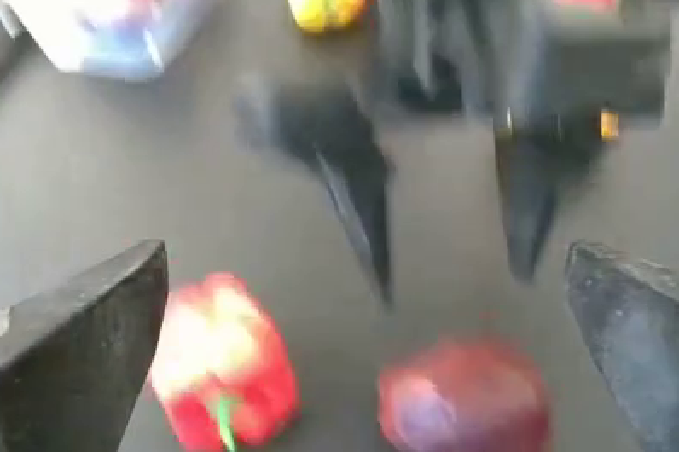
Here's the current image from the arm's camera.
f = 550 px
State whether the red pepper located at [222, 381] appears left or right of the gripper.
Left.
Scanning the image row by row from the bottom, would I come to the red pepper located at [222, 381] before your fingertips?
Yes.
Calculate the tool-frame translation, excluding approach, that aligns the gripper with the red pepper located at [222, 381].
Left: 55 mm, down: 123 mm.
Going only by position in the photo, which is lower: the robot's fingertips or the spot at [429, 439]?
The spot at [429, 439].
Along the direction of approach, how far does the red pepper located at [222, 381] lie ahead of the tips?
Around 107 mm.
